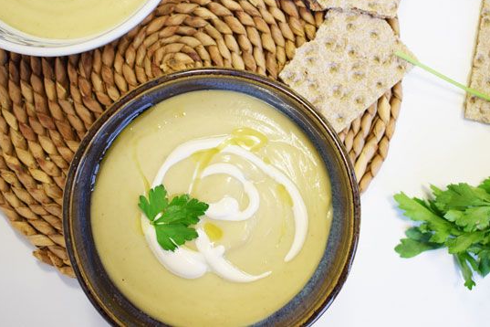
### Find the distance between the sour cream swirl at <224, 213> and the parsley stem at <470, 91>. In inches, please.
Around 6.9in.

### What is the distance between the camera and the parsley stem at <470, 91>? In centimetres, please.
54.1cm.

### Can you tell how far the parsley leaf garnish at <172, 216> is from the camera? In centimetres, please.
47.5cm or so.

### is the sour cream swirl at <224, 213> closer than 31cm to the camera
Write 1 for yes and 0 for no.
0

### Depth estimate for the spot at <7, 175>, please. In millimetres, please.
Close to 533mm.

